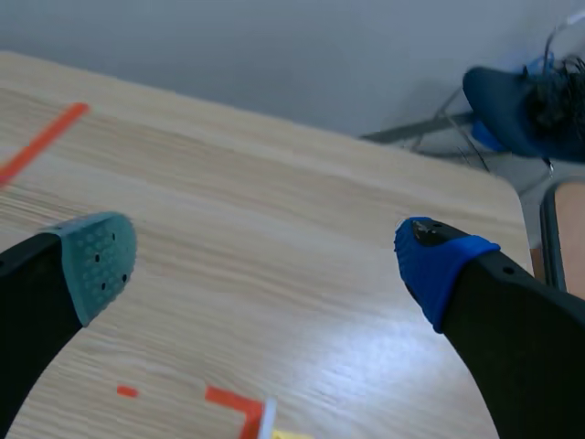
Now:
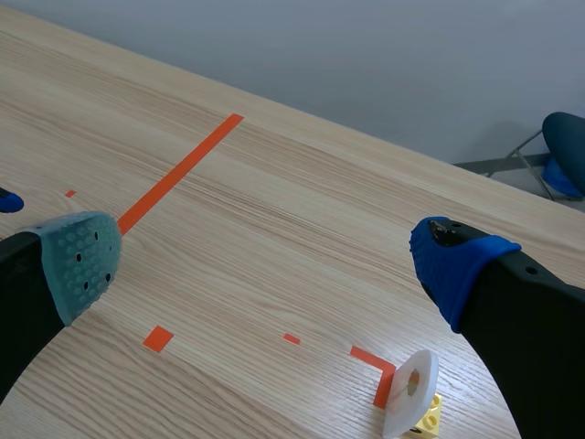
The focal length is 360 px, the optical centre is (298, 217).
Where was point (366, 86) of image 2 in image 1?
[277, 57]
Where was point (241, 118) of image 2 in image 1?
[87, 107]
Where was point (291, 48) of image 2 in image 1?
[180, 21]
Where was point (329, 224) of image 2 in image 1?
[188, 229]
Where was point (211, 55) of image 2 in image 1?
[84, 35]
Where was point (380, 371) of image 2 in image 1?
[243, 415]
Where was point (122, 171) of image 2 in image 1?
out of view
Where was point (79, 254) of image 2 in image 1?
on the gripper
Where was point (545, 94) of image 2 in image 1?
[463, 51]
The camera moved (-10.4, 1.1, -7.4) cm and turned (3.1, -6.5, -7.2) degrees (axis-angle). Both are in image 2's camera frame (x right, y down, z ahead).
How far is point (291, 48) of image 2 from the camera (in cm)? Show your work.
Same point in image 1: (180, 21)
Lens distortion: small
With the camera's turn undone = (180, 21) rotated by (-3.1, 6.5, 7.2) degrees = (249, 40)
Disparity in x = 249 - 291 = -42 px
Pixels from centre = 249 - 298 = -49 px
Depth = (focal length × move right - pixels from centre × move ahead) / disparity = (360 × (-10.4) - (-49) × (-7.4)) / (-42) = (-3744 - 362.6) / (-42) = -4106.6 / (-42) = 97.8 cm
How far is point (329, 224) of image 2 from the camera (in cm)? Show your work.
Same point in image 1: (188, 229)
Lens distortion: small
With the camera's turn undone = (188, 229) rotated by (-3.1, 6.5, 7.2) degrees = (229, 237)
Disparity in x = 229 - 329 = -100 px
Pixels from centre = 229 - 298 = -69 px
Depth = (focal length × move right - pixels from centre × move ahead) / disparity = (360 × (-10.4) - (-69) × (-7.4)) / (-100) = (-3744 - 510.6) / (-100) = -4254.6 / (-100) = 42.5 cm
